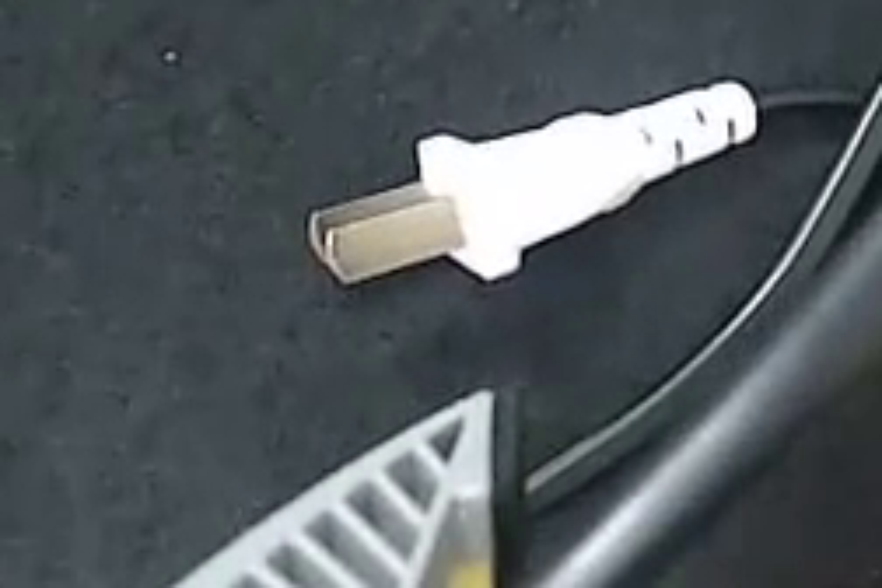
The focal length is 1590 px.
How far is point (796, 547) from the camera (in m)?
0.185
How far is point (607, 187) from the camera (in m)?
0.180
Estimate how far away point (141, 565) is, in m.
0.182
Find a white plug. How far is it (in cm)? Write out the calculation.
Position in the image: (484, 201)
Opposite edges: (309, 235), (688, 167)
Size in pixels = √((688 - 309)² + (235 - 167)²) = 385 px
True size ≈ 4.5 cm
Distance = focal length · true size / size in pixels = 1590 · 4.5 / 385 = 18.6 cm
